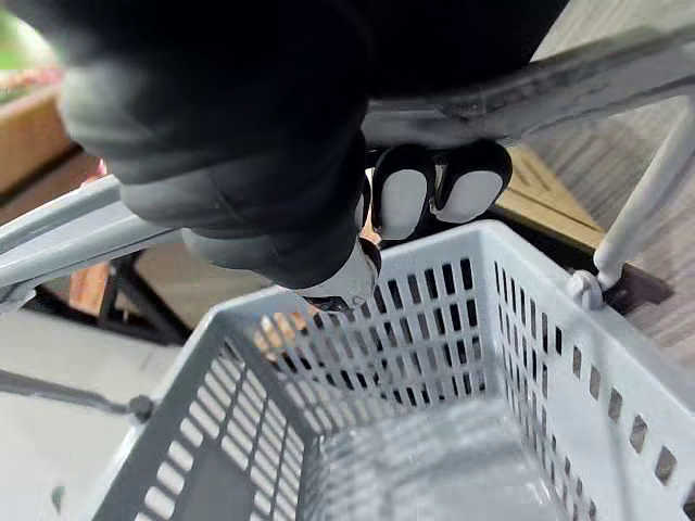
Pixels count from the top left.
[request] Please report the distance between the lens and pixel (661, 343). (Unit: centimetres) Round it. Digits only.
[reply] 59
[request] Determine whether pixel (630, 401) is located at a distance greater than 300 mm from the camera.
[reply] no
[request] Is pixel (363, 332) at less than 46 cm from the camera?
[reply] yes
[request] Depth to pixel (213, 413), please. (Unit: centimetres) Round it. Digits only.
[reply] 29
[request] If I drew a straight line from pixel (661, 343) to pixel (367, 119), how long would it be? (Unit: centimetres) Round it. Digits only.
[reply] 79
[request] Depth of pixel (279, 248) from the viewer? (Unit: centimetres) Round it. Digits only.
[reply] 7
